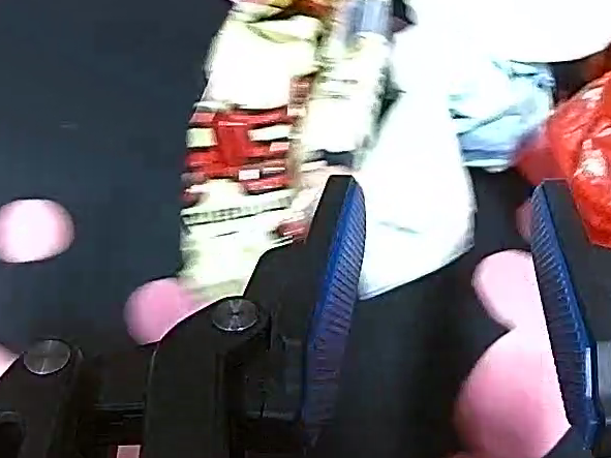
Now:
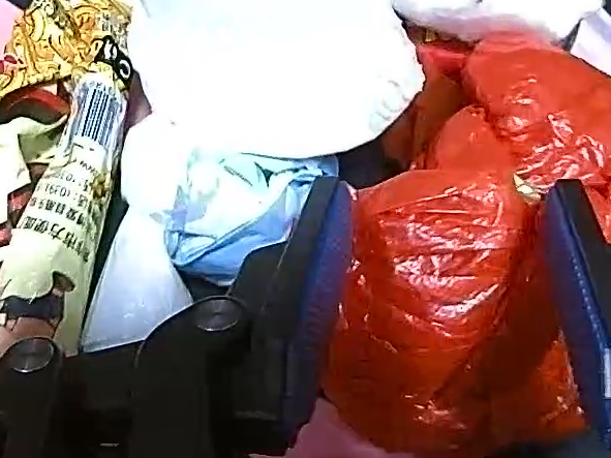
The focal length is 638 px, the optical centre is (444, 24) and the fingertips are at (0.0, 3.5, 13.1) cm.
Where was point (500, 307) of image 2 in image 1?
out of view
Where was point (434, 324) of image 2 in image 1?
out of view
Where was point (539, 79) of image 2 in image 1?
out of view
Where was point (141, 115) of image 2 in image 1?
[402, 25]
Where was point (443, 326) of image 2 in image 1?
out of view
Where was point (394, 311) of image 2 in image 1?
out of view
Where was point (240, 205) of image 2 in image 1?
[501, 93]
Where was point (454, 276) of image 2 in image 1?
out of view
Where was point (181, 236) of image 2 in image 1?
[453, 115]
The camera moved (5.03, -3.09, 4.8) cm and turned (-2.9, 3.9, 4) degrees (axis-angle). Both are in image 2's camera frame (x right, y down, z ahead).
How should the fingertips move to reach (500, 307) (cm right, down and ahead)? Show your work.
Same point in image 1: out of view, so can't triangulate
Depth by eye: about 11.6 cm
Right of the camera: about 1.1 cm
Down from the camera: about 5.5 cm
Offset = (right, down, depth) - fingertips = (1.1, 5.5, 11.6) - (0.0, 3.5, 13.1) = (1.1, 2.0, -1.5) cm
Is that point where the fingertips would close? maybe
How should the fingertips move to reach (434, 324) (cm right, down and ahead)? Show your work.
Same point in image 1: out of view, so can't triangulate
Depth by eye: about 11.1 cm
Right of the camera: about -0.2 cm
Down from the camera: about 5.7 cm
Offset = (right, down, depth) - fingertips = (-0.2, 5.7, 11.1) - (0.0, 3.5, 13.1) = (-0.2, 2.2, -2.0) cm
Is that point where the fingertips would close? maybe
